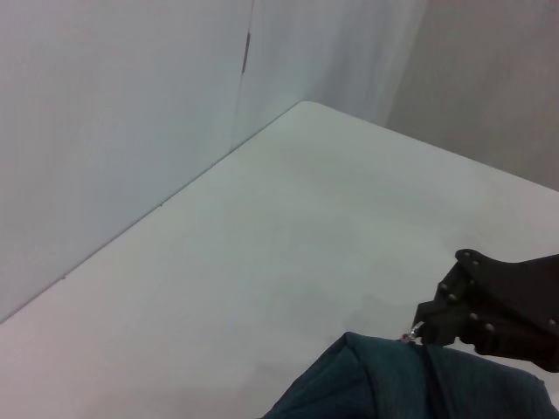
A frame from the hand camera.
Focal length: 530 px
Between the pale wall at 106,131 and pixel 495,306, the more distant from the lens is the pale wall at 106,131.
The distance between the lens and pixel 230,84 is 56.1 cm.
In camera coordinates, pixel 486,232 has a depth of 62.5 cm.
